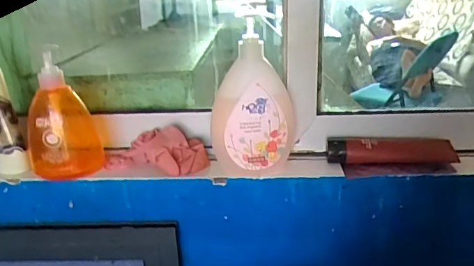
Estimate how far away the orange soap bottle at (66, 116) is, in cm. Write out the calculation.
Opposite edges: (42, 46), (94, 173)
True span: about 18.9 cm
Span in the image = sqrt((94 - 42)^2 + (173 - 46)^2) = 137 px
Focal length: about 440 px
Distance = focal length * true span / span in the image = 440 * 18.9 / 137 = 60.7 cm
